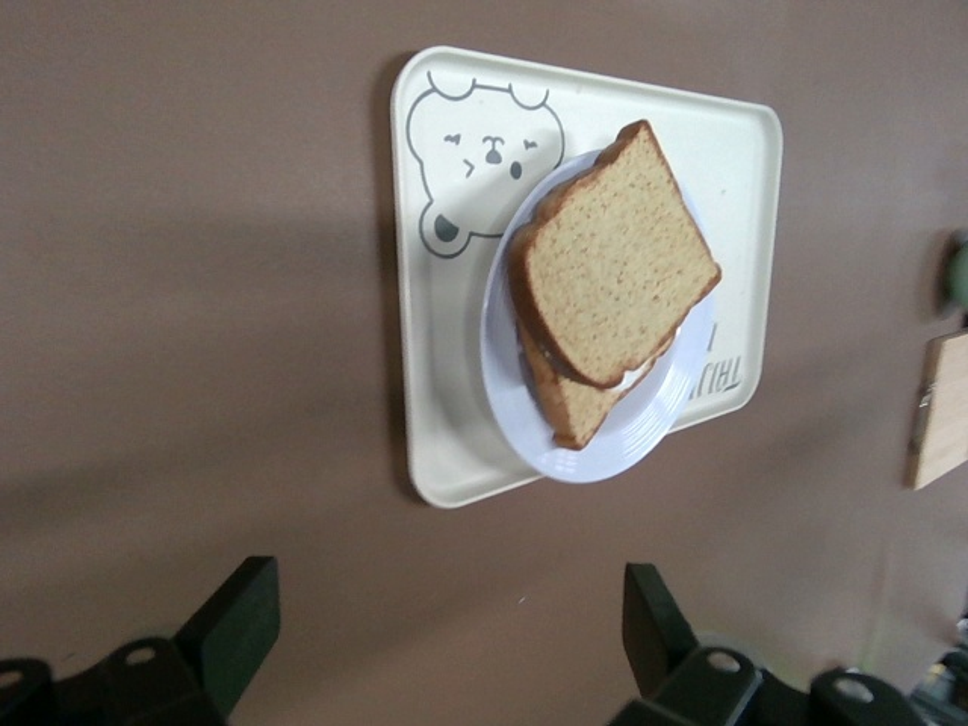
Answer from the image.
* **tool-frame up/down offset to the top slice (cm; count up as positive):** 10.6
* **the plate at (643, 416) in-plane TCP correction (cm; count right and up as positive):** 12.8, 0.1
* **tool-frame planar fingertip move to the cream bear-printed tray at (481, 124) (cm; use signs: + is right and up):** 0.6, 19.0
